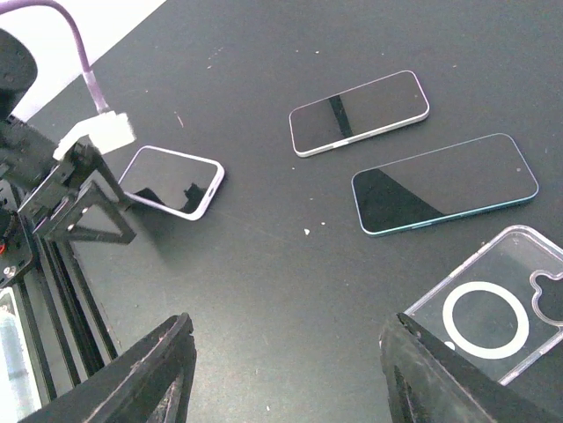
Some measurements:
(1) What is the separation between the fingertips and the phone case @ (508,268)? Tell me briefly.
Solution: Straight-line range from the fingertips to the phone case @ (508,268): 248mm.
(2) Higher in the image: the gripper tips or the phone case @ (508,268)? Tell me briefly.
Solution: The phone case @ (508,268) is higher in the image.
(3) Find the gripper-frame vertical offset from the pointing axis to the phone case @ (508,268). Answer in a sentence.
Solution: The up/down move of the end effector in its own frame that lines it up with the phone case @ (508,268) is 85mm down.
